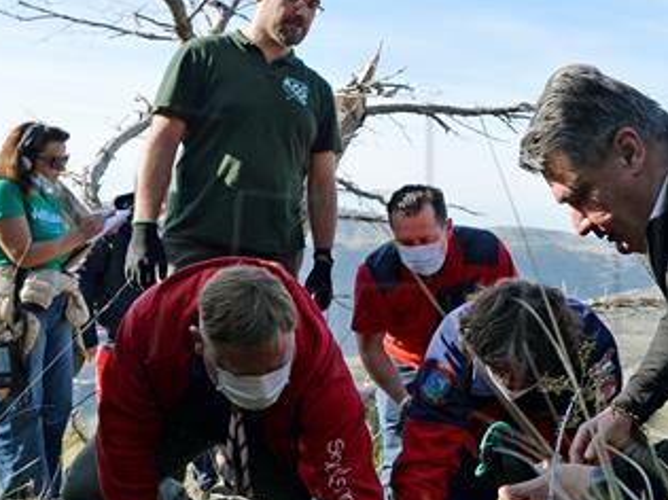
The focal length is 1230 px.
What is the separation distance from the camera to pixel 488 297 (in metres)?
3.32

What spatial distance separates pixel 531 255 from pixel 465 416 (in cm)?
151

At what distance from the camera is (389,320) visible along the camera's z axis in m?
5.24

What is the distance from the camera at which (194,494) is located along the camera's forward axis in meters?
5.19

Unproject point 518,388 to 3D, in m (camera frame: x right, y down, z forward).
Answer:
(0.50, 0.38, 3.29)

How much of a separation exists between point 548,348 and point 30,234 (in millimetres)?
2883

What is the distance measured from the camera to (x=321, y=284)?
5203 millimetres

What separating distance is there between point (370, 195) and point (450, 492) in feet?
27.9

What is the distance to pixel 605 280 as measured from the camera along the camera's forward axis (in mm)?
2808

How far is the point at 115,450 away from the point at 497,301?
4.25 feet

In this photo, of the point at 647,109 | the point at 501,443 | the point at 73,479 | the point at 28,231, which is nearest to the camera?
the point at 647,109

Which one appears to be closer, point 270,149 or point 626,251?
point 626,251

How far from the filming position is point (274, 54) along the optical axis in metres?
4.86

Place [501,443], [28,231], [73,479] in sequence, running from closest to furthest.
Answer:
1. [501,443]
2. [73,479]
3. [28,231]

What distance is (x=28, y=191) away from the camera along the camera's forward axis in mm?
5469

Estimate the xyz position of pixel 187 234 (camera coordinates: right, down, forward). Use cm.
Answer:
(-55, -6, 482)

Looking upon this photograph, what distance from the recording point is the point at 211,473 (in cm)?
502

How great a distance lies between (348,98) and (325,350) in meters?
7.83

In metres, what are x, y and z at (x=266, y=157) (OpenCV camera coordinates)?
(-0.25, -0.35, 4.77)

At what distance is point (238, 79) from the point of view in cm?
477

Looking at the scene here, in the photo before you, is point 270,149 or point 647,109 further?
point 270,149

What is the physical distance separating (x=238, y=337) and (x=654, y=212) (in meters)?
1.33
